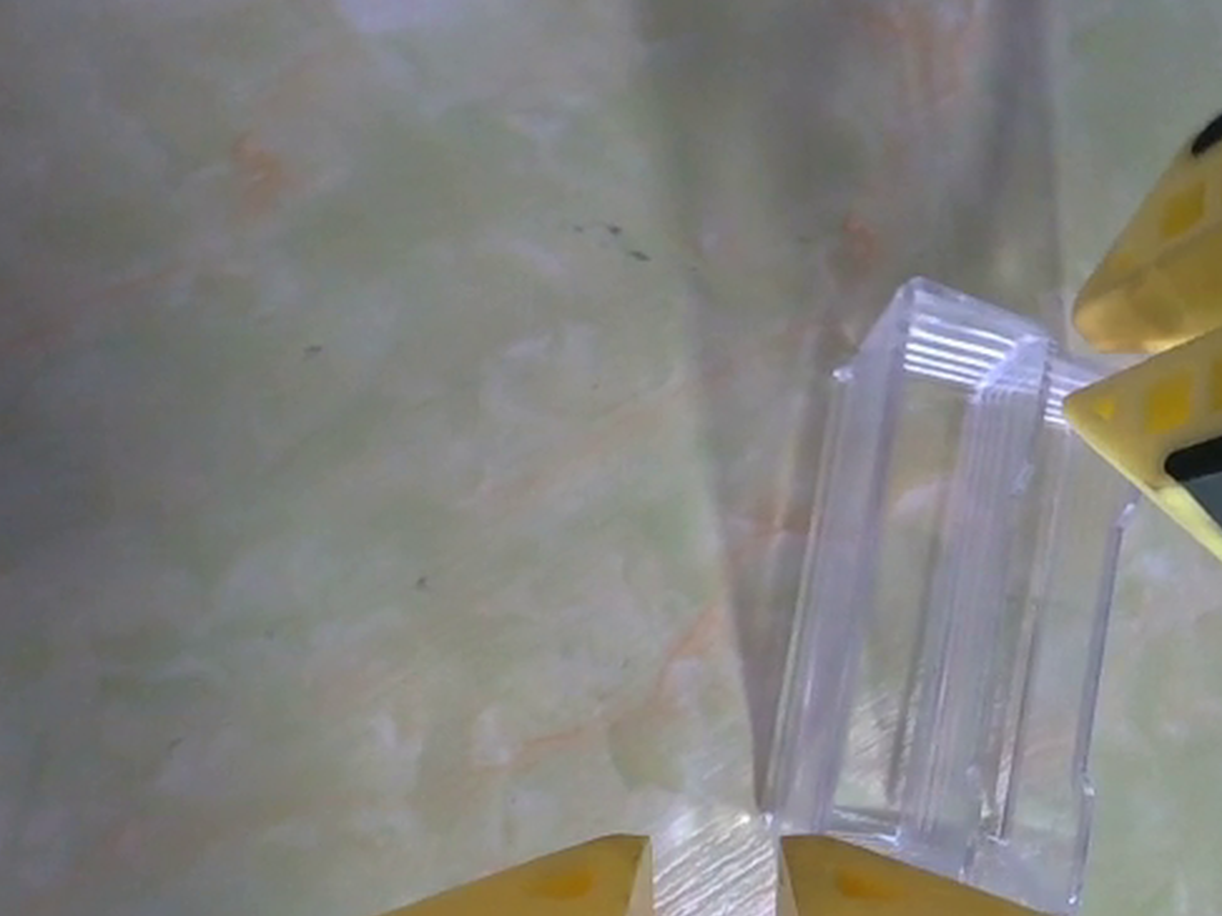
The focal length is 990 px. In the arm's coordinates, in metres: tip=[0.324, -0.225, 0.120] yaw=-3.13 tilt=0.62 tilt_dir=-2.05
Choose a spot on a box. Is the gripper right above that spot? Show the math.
Box: pixel (942, 591)
Where the gripper would land: (545, 678)
Error right in the picture ≈ 0.090 m
Error up in the picture ≈ 0.017 m
Picture right, in the arm's axes = (cos(yaw), sin(yaw)) = (cos(-3.13), sin(-3.13)) = (-1.000, -0.012)
Picture up, in the arm's axes = (-sin(yaw), cos(yaw)) = (0.012, -1.000)
Move = error right × picture right + error up × picture up = 0.090 × (-1.000, -0.012) + 0.017 × (0.012, -1.000) = (-0.090, -0.018) m
New position = tip + move = (0.324, -0.225) + (-0.090, -0.018) = (0.234, -0.243) m
Distance to move = √((-0.090)² + (-0.018)²) = 0.092 m
Lined up (within 0.02 m)? 0.092 ≥ 0.02, so no
